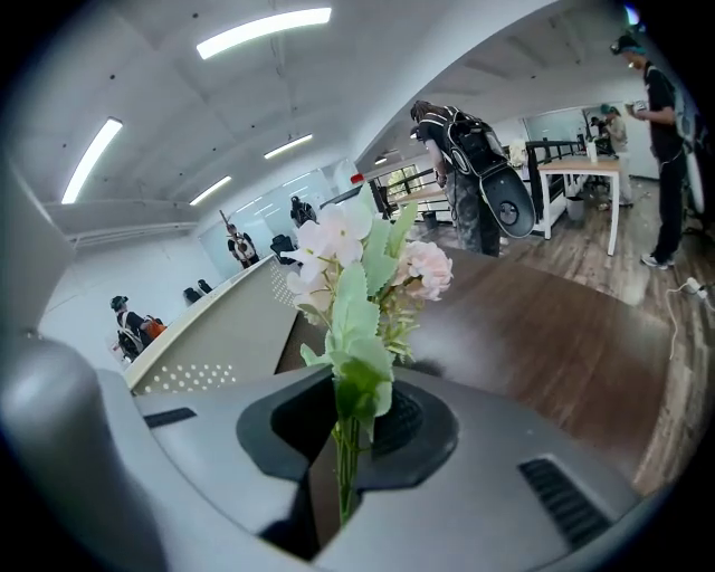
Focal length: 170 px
> Distance of the spot at pixel (317, 181) from the lens?
4320 mm.
> Which one is more in the foreground, the spot at pixel (396, 283) or the spot at pixel (342, 371)?
The spot at pixel (342, 371).
> Estimate depth: the spot at pixel (249, 143).
3100 mm.
> What's the range from the camera to the spot at pixel (311, 239)?
114 mm.
> I want the one farther from the camera, the spot at pixel (390, 270) or the spot at pixel (296, 390).
The spot at pixel (390, 270).
> distance the spot at pixel (317, 181) and the spot at pixel (390, 270)
5178 mm.
> Can you estimate how far the spot at pixel (296, 390) is from the spot at pixel (249, 143)?
5288 mm.
> Distance, the spot at pixel (396, 283) to the spot at pixel (311, 239)?
65 mm.
